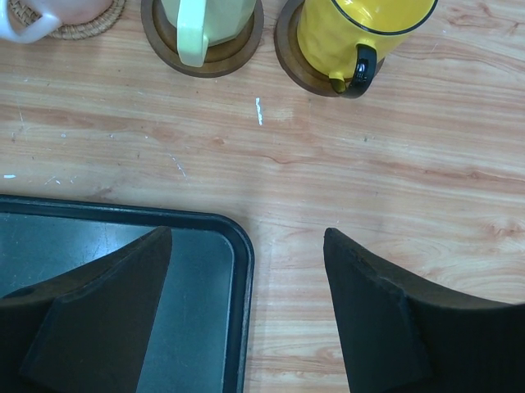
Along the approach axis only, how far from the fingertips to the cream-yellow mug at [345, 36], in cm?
15.3
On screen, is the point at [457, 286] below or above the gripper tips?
Below
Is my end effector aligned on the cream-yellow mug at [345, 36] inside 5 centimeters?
Nope
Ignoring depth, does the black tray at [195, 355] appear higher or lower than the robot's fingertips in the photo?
Lower
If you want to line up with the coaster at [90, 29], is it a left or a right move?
left
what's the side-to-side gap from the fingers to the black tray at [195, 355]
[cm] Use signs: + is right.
-4.9
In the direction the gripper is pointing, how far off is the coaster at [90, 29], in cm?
20.5
